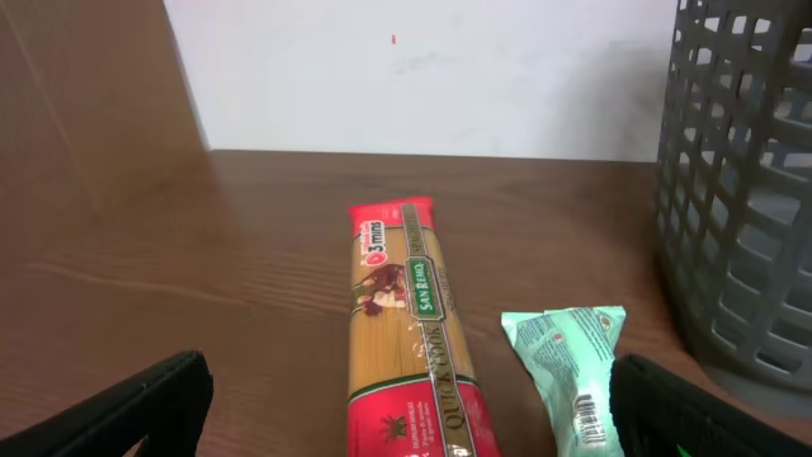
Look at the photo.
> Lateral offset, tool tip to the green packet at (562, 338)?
Approximately 9.8 centimetres right.
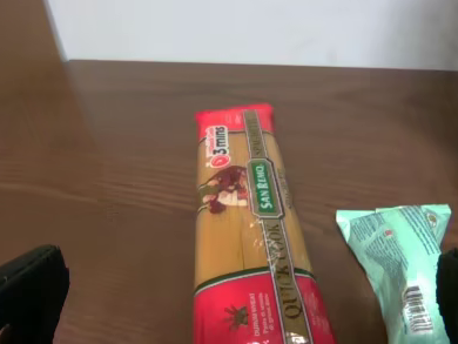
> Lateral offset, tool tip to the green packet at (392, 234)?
Approximately 9.8 centimetres right.
